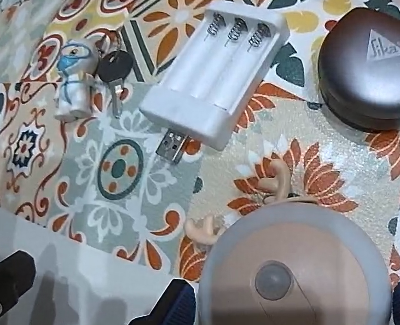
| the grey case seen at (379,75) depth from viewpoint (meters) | 0.12 |
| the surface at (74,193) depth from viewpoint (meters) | 0.18 |
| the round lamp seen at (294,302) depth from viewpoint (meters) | 0.10 |
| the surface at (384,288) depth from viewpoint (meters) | 0.09 |
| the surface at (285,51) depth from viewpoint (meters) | 0.16 |
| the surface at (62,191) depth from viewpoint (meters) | 0.19 |
